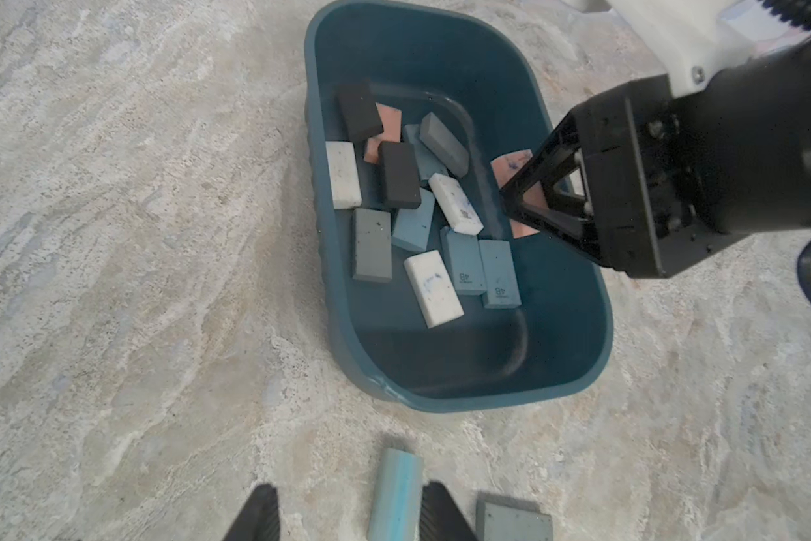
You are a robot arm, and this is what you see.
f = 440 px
Input: After a quarter turn clockwise of the image, which of the light blue eraser @ 398,490 or the pink eraser @ 389,115 lies closer to the left edge?
Output: the light blue eraser
Input: If you convert top-origin pixel y to y-up coordinates using y' = height - y, which has the smaller y', the dark eraser @ 354,98 or the light blue eraser @ 398,490?
Output: the light blue eraser
